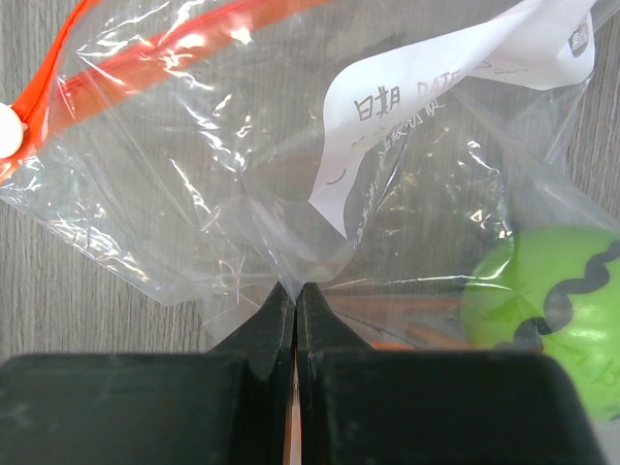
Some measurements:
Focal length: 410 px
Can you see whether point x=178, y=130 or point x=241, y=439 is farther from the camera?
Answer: Point x=178, y=130
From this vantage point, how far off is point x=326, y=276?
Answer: ~204mm
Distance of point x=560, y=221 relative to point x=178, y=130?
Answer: ~198mm
